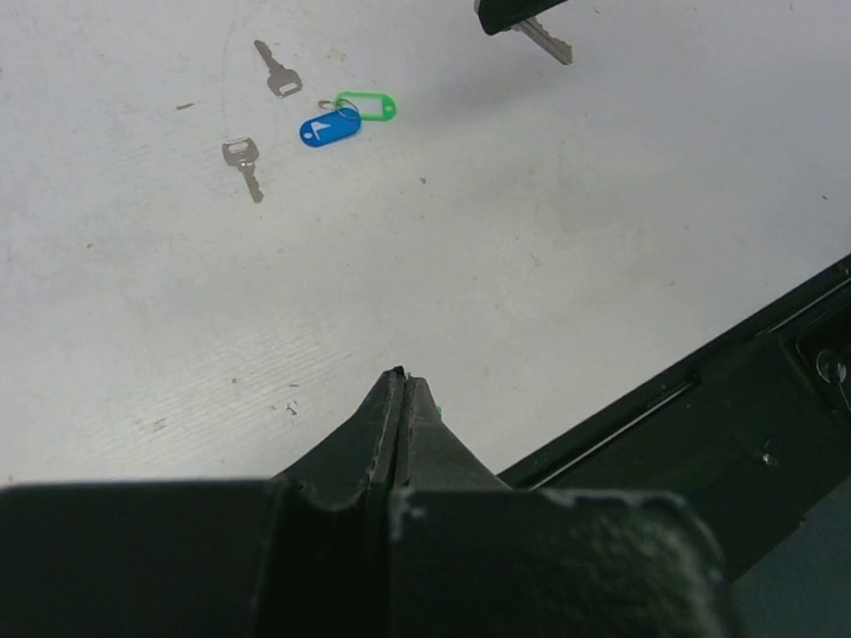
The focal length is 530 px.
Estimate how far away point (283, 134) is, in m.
0.40
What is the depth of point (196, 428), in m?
0.34
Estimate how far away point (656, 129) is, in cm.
46.8
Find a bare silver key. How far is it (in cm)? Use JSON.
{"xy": [533, 29], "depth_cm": 23.6}
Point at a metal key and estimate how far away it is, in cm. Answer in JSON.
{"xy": [241, 152], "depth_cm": 38.5}
